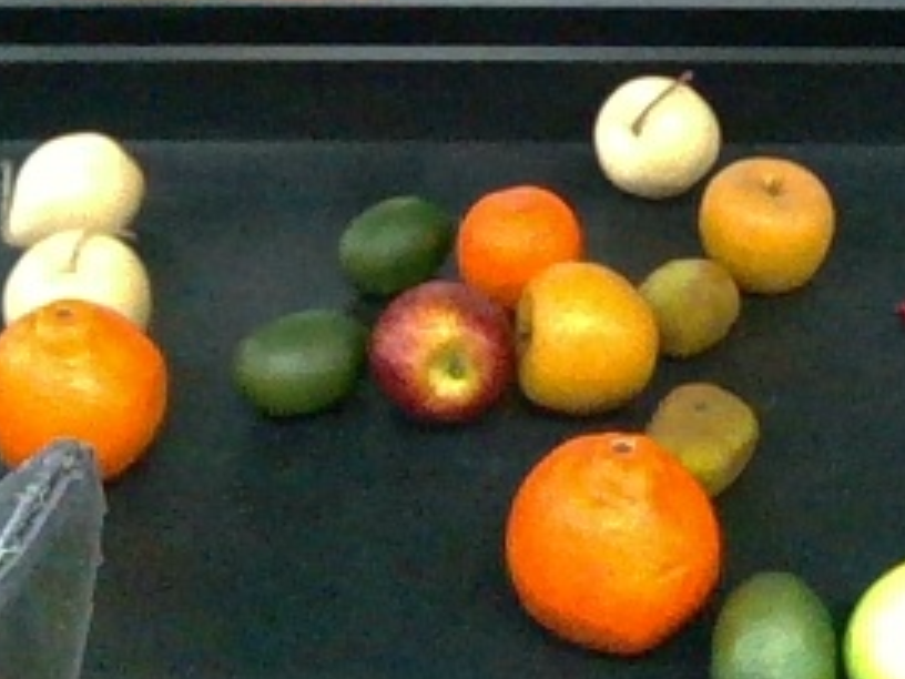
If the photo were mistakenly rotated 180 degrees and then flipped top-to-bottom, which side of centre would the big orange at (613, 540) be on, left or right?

left

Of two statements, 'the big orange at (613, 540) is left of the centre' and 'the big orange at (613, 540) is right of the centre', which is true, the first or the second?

the second

